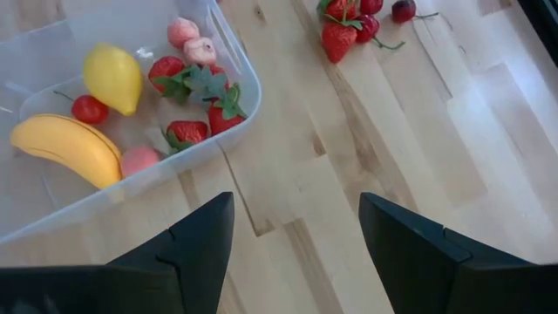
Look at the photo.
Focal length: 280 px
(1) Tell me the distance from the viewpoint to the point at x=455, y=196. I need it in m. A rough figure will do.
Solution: About 0.27 metres from the camera.
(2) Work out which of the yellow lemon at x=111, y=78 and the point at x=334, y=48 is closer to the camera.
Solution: The closer one is the yellow lemon at x=111, y=78.
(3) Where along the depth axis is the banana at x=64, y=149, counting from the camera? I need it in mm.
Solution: It's about 210 millimetres away.
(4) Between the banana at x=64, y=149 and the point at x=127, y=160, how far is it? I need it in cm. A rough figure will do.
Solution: Best guess: 5 centimetres.
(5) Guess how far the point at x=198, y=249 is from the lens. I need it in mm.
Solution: Somewhere near 64 millimetres.
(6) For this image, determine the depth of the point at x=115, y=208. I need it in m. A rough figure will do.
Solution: Roughly 0.24 metres from the viewpoint.
